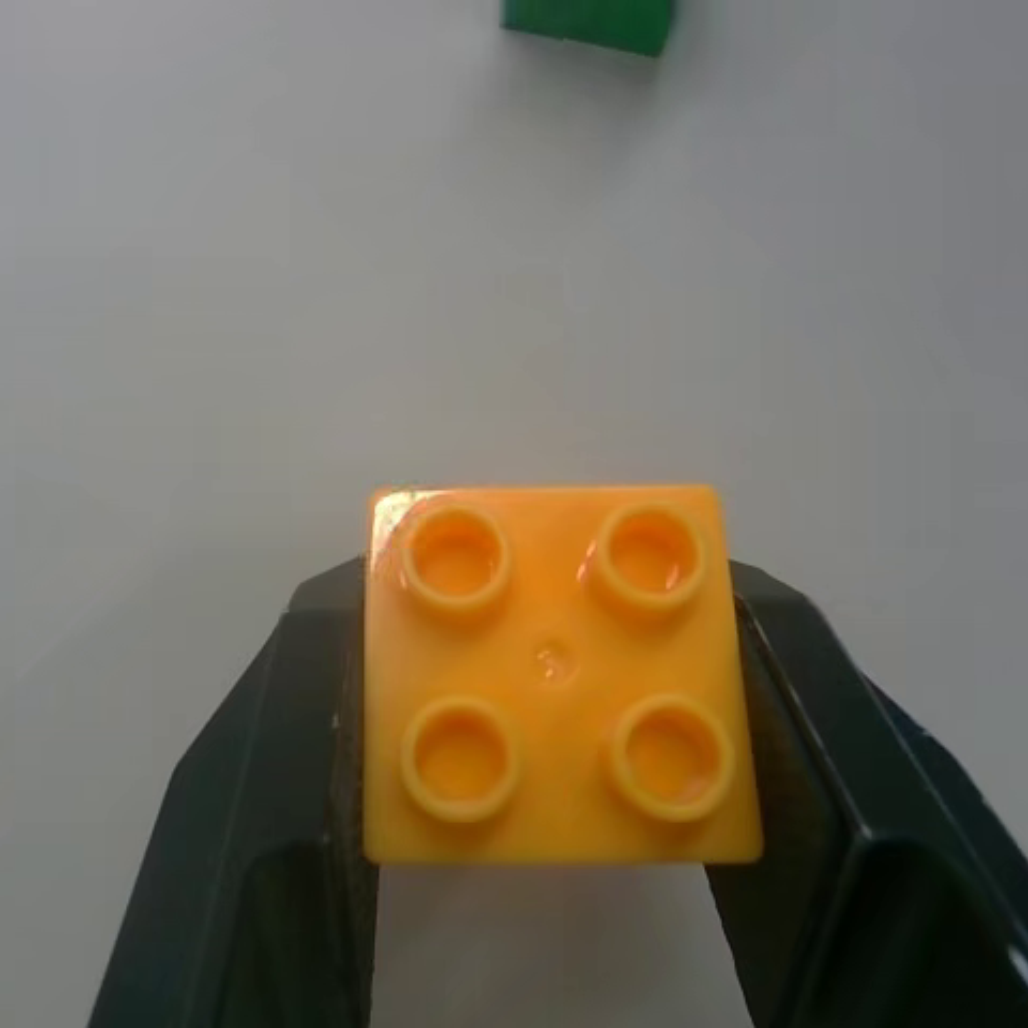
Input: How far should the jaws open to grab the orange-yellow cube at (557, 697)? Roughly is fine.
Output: 3 cm
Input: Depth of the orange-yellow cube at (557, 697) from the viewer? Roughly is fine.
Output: 7 cm
